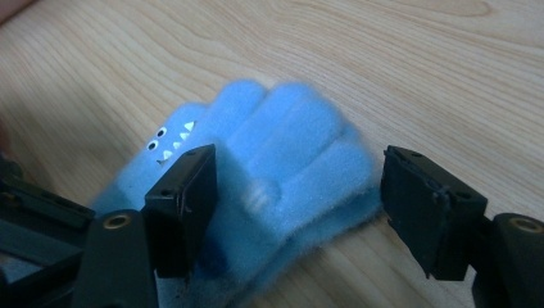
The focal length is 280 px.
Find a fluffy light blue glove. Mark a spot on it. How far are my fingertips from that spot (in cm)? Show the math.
Where the fingertips would meet: pixel (293, 170), depth: about 11.2 cm
Fluffy light blue glove: pixel (297, 179), depth: about 9.5 cm
Ahead = object depth - fingertip depth = 9.5 - 11.2 = -1.7 cm
Right of the fingertips: about 0.0 cm
Down from the fingertips: about 0.2 cm
Total distance = sqrt(ahead^2 + right^2 + down^2) = sqrt((-1.7)^2 + 0.0^2 + 0.2^2) = 1.7 cm
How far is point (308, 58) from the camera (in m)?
0.142
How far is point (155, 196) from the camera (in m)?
0.065
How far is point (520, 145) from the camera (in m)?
0.105
